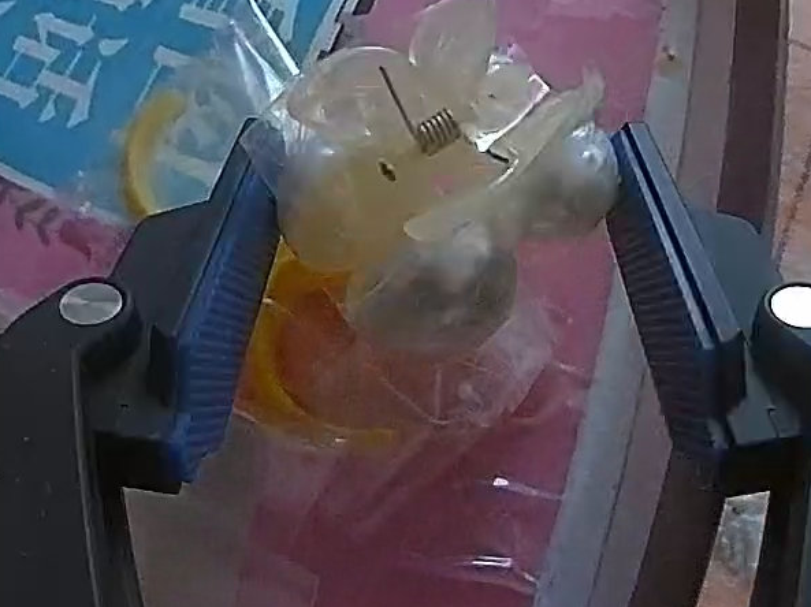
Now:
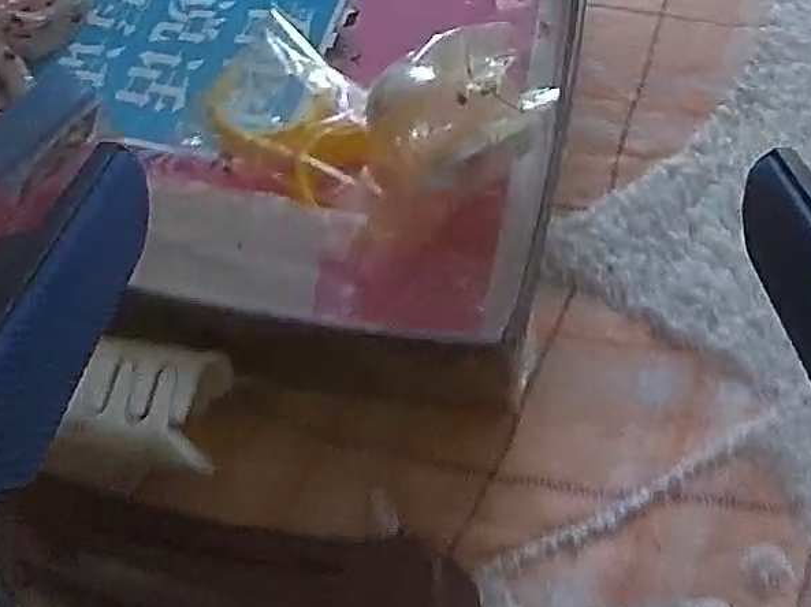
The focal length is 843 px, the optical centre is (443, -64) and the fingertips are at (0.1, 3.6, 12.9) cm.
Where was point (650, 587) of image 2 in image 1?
out of view
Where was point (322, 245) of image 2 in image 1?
[263, 488]
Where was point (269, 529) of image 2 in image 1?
out of view
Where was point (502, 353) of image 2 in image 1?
out of view
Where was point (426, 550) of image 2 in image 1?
out of view
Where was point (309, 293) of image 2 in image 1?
out of view
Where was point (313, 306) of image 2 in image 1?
out of view
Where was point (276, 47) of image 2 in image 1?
[235, 63]
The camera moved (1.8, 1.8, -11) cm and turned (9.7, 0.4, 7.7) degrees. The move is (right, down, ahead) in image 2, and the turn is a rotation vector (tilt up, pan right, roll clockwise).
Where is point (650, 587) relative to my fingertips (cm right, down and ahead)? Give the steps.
Match in image 1: out of view, so can't triangulate
Depth ≈ 13.0 cm
Right of the camera ≈ 4.2 cm
Down from the camera ≈ 13.3 cm
Offset = (right, down, depth) - fingertips = (4.2, 13.3, 13.0) - (0.1, 3.6, 12.9) = (4.1, 9.7, 0.1) cm
Between the fingers? no
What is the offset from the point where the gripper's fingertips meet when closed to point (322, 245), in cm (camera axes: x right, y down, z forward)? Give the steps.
Match in image 1: (263, 488)
Lens distortion: too large to triangulate
Depth ≈ 18.7 cm
Right of the camera ≈ -2.9 cm
Down from the camera ≈ 7.3 cm
Offset = (right, down, depth) - fingertips = (-2.9, 7.3, 18.7) - (0.1, 3.6, 12.9) = (-3.0, 3.7, 5.8) cm
Between the fingers? no
